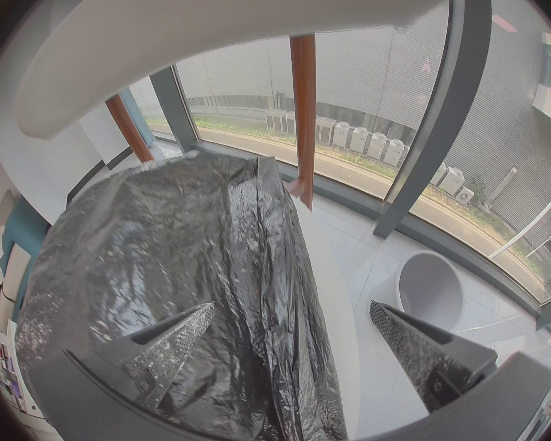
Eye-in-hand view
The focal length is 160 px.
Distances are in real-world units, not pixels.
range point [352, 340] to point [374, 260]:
543 mm.
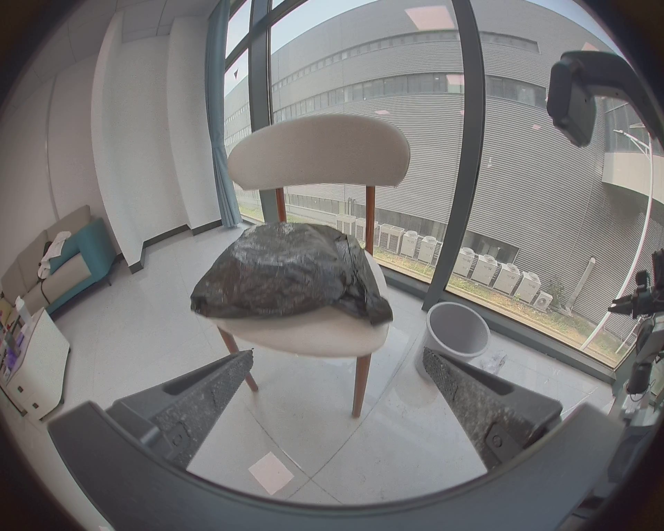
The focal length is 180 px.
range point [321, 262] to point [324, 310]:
79 mm.
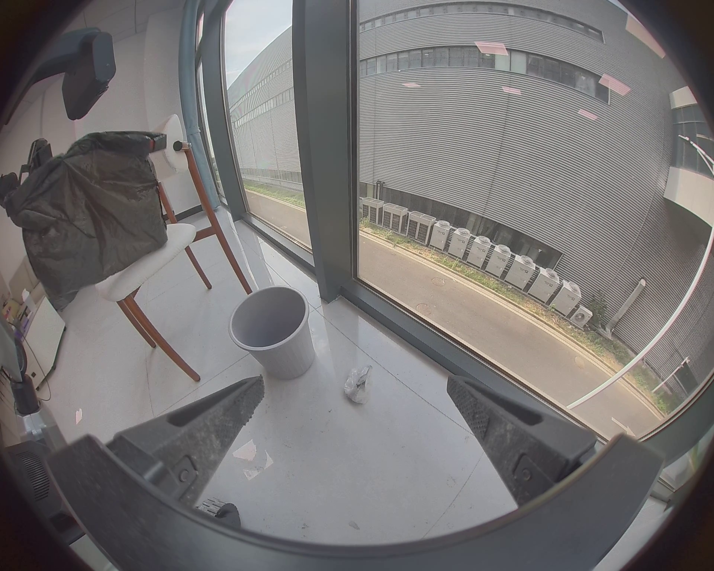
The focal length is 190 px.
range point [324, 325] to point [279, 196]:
827 mm.
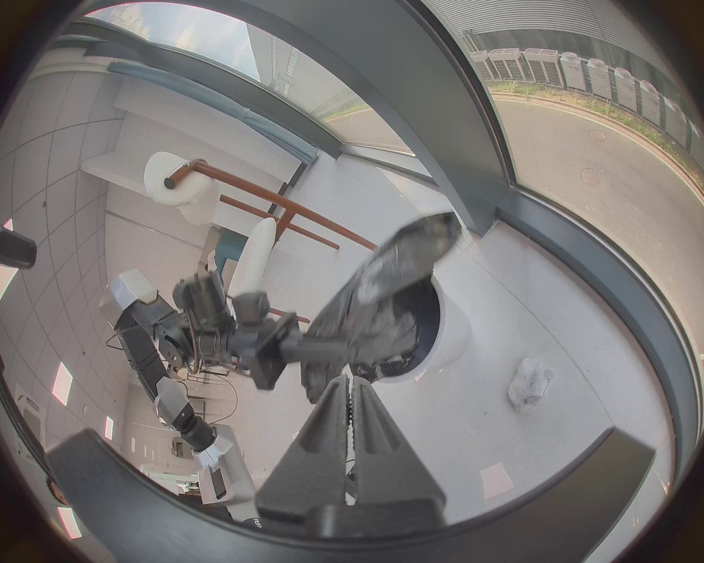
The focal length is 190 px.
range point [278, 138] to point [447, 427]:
2551 mm.
